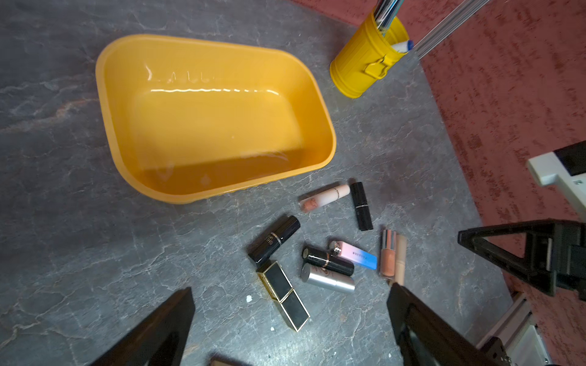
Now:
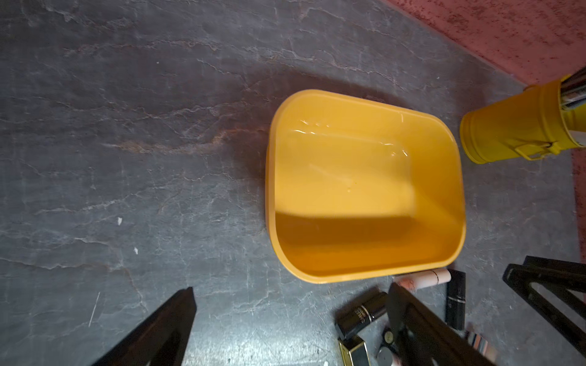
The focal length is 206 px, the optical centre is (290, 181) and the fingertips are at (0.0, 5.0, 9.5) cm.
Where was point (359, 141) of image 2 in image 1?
[232, 92]
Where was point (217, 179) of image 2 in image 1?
[70, 150]
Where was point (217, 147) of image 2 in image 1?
[63, 119]
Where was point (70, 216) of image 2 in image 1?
out of view
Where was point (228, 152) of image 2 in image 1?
[80, 122]
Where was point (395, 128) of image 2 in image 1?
[256, 70]
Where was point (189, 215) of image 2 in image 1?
[39, 193]
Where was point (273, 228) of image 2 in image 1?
[124, 170]
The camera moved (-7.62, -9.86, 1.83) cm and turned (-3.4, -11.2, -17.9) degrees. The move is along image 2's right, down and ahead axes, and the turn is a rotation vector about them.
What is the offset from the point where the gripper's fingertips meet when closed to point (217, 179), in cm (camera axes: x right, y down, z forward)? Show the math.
In image 1: (70, 150)
Lens distortion: small
Corrected for the turn = (70, 150) rotated by (3.4, 11.2, 17.9) degrees = (157, 92)
Parallax in y = 92 − 179 = -87 px
Pixels from centre = 92 − 181 = -89 px
Depth = (focal length × move down − pixels from centre × move ahead) / parallax = (206 × (-9.86) − (-89) × 1.83) / (-87) = (-2031.16 − (-162.87)) / (-87) = -1868.29 / (-87) = 21.5 cm
Right of the camera = (x − centre x) × depth / focal length = (217 − 290) × 21.5 / 206 = -7.6 cm
Down from the camera = (y − centre y) × depth / focal length = (179 − 181) × 21.5 / 206 = -0.2 cm
Offset = (right, down, depth) − fingertips = (-7.6, -0.2, 21.5) − (0.0, 5.0, 9.5) = (-7.6, -5.2, 12.0) cm
Between the fingers? no
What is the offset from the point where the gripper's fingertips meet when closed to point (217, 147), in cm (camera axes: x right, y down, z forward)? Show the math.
In image 1: (63, 119)
Lens distortion: small
Corrected for the turn = (63, 119) rotated by (3.4, 11.2, 17.9) degrees = (158, 64)
Parallax in y = 64 − 147 = -83 px
Pixels from centre = 64 − 181 = -117 px
Depth = (focal length × move down − pixels from centre × move ahead) / parallax = (206 × (-9.86) − (-117) × 1.83) / (-83) = (-2031.16 − (-214.11)) / (-83) = -1817.05 / (-83) = 21.9 cm
Right of the camera ≈ -7.7 cm
Down from the camera ≈ -3.4 cm
Offset = (right, down, depth) − fingertips = (-7.7, -3.4, 21.9) − (0.0, 5.0, 9.5) = (-7.7, -8.4, 12.4) cm
Between the fingers? no
